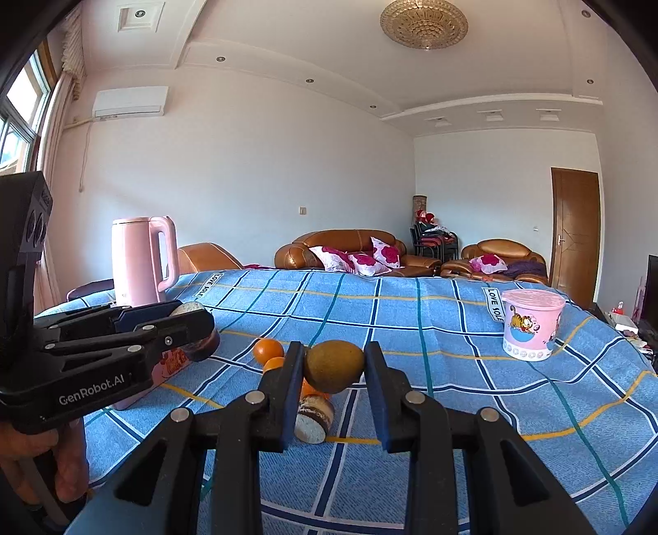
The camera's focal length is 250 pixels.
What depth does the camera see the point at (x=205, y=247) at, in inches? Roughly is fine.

Close to 54 inches.

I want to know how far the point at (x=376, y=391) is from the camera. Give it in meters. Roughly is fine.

The camera is 0.08 meters from the point at (x=376, y=391).

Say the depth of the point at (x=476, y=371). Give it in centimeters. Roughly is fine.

I'd estimate 26 centimeters.

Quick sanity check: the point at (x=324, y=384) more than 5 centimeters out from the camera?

Yes

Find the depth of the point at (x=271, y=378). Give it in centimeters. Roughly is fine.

It's 9 centimeters away.

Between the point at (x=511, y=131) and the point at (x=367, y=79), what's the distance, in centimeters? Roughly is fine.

They're about 255 centimeters apart.

